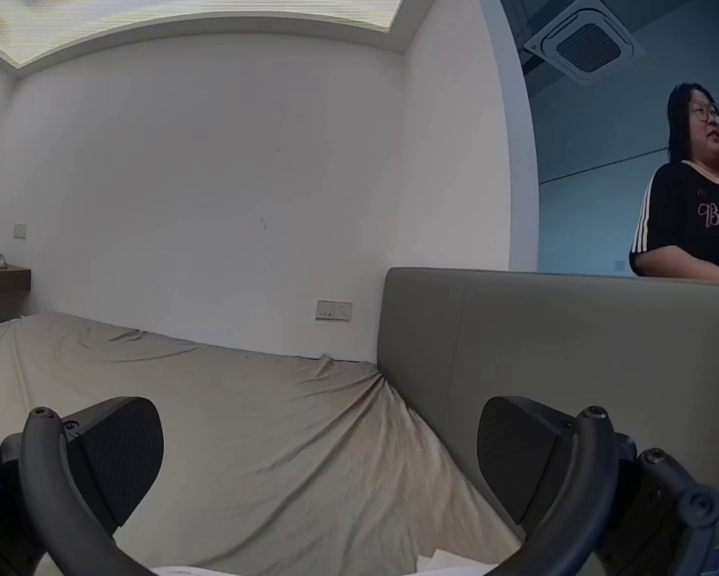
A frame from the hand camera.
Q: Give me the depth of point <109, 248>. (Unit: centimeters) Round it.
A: 112 centimeters
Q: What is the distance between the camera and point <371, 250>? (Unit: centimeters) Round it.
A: 145 centimeters
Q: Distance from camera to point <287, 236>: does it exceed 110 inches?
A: No
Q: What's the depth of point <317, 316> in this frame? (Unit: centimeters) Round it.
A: 142 centimeters
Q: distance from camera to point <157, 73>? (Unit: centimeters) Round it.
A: 105 centimeters
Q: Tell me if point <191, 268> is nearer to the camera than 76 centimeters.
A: No
